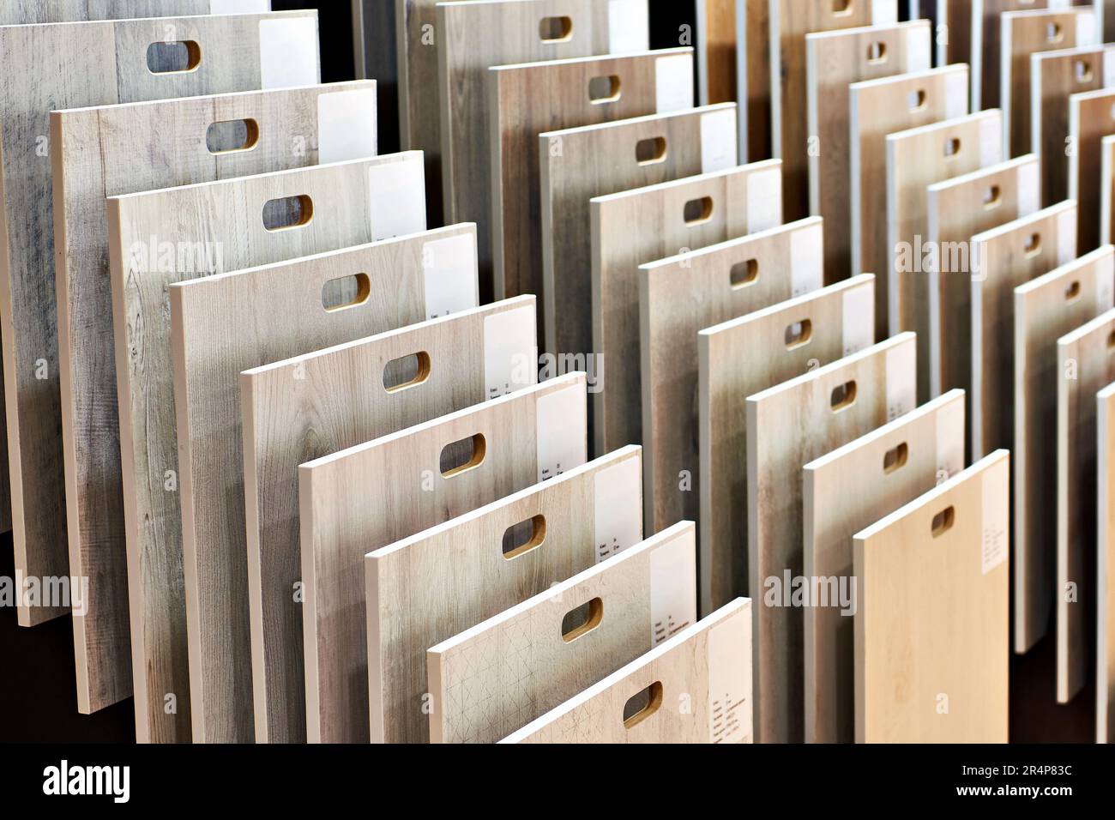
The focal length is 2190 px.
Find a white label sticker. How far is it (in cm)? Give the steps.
Pixel: (729, 682)
Edges: (729, 618), (729, 742)
Apparent size = 742 − 618 = 124 px
Actual size ≈ 11.6 cm
Distance from the camera = focal length × actual size ÷ apparent size = 2190 × 11.6 ÷ 124 = 204.9 cm
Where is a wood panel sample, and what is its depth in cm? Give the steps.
Pixel: (86, 296)
Edges: (81, 706), (207, 99)
Apparent size = √((207 − 81)² + (706 − 99)²) = 620 px
Actual size ≈ 60.1 cm
Distance from the camera = focal length × actual size ÷ apparent size = 2190 × 60.1 ÷ 620 = 212.3 cm
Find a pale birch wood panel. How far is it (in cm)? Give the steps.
Pixel: (777, 501)
Edges: (761, 742), (840, 360)
Apparent size = √((840 − 761)² + (742 − 360)²) = 390 px
Actual size ≈ 42.6 cm
Distance from the camera = focal length × actual size ÷ apparent size = 2190 × 42.6 ÷ 390 = 239.2 cm
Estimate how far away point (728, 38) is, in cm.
315.5
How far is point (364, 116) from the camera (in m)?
2.347
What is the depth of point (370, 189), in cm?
226.5
